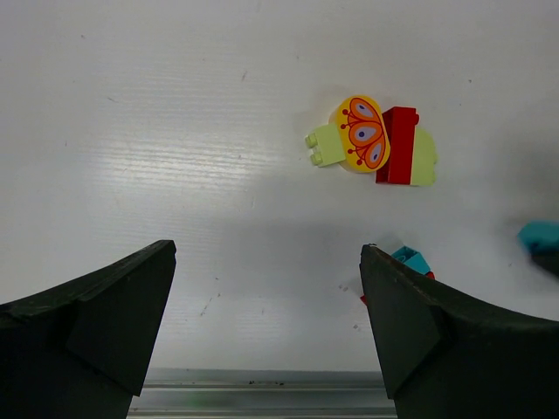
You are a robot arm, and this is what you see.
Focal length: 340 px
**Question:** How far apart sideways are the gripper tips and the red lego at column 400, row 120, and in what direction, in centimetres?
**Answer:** Right by 10.3 centimetres

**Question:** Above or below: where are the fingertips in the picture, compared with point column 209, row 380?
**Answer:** Above

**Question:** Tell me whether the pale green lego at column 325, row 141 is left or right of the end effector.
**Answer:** Right

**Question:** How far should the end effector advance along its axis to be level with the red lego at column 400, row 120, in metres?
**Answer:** Approx. 0.155 metres

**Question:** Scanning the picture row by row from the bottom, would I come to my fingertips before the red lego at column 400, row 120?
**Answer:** Yes

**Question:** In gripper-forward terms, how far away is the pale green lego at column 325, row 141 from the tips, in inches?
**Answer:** Approx. 5.5 inches

